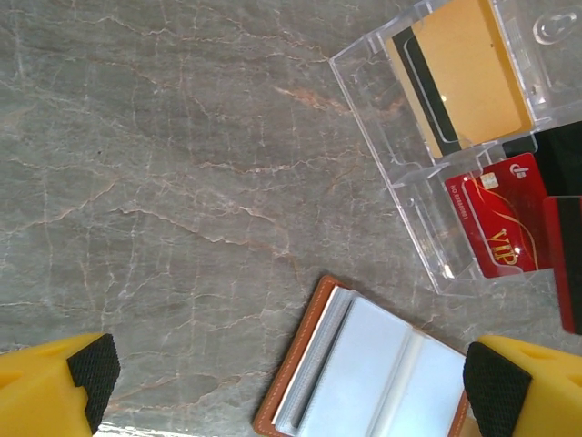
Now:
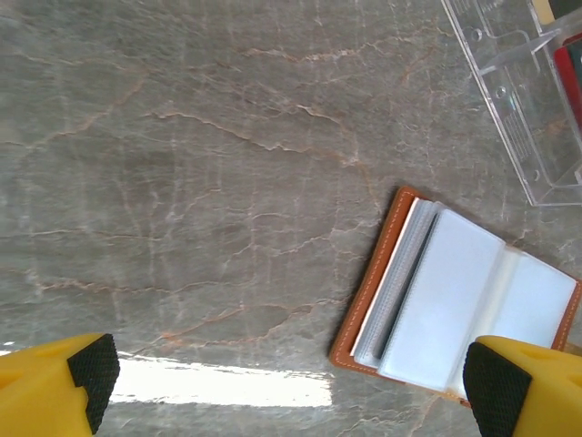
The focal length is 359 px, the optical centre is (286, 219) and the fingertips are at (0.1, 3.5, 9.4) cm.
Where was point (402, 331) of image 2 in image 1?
[318, 403]
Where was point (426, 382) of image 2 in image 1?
out of view
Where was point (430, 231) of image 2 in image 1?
[346, 315]
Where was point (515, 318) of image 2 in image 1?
[421, 394]
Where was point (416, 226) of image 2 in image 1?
[335, 310]
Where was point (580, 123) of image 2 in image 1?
[467, 231]
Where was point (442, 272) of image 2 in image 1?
[355, 351]
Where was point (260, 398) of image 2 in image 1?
out of view
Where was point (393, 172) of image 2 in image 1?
[318, 263]
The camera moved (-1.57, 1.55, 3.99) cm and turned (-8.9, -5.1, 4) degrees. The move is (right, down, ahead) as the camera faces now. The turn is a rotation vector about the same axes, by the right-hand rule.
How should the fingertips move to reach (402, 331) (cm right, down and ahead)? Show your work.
Same point in image 1: (318, 403)
Lens distortion: small
With the camera's turn undone = (318, 403) rotated by (8.9, 5.1, -4) degrees = (358, 336)
Shift in x = 358 - 402 = -44 px
Pixels from centre = 358 - 286 = 72 px
Depth = (focal length × move right - pixels from centre × move ahead) / shift = (359 × (-1.57) - 72 × 3.99) / (-44) = (-563.63 - 287.28) / (-44) = -850.91 / (-44) = 19.3 cm
Right of the camera = (x - centre x) × depth / focal length = (402 - 286) × 19.3 / 359 = 6.2 cm
Down from the camera = (y - centre y) × depth / focal length = (331 - 219) × 19.3 / 359 = 6.0 cm
From the fingertips = (right, down, depth) - fingertips = (6.2, 6.0, 19.3) - (0.1, 3.5, 9.4) = (6.1, 2.5, 9.9) cm
If I closed now, would that point be between the fingertips? no
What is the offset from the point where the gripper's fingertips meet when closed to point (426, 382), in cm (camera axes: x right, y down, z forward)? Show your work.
Same point in image 1: out of view, so can't triangulate
Estimated depth ≈ 20.0 cm
Right of the camera ≈ 7.9 cm
Down from the camera ≈ 9.2 cm
From the fingertips = (right, down, depth) - fingertips = (7.9, 9.2, 20.0) - (0.1, 3.5, 9.4) = (7.8, 5.7, 10.6) cm
If I closed now, would that point be between the fingertips? no
